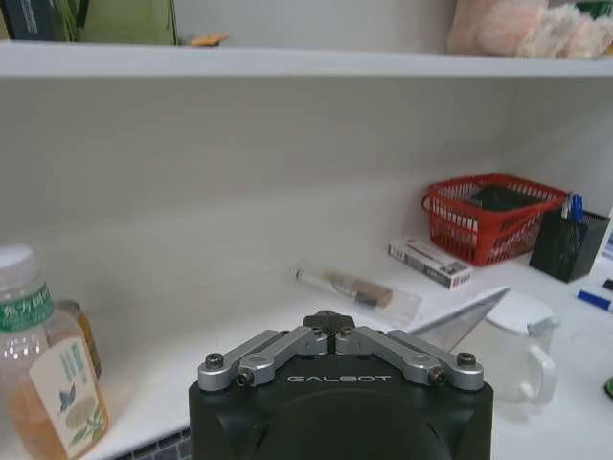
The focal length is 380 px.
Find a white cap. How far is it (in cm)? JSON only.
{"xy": [20, 268], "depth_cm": 27.8}
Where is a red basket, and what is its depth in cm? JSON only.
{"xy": [482, 237], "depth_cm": 64.9}
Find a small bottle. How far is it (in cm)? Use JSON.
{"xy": [50, 388], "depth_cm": 30.6}
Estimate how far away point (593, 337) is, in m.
0.518
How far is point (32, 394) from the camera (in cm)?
29.9
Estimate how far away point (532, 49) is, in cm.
47.5
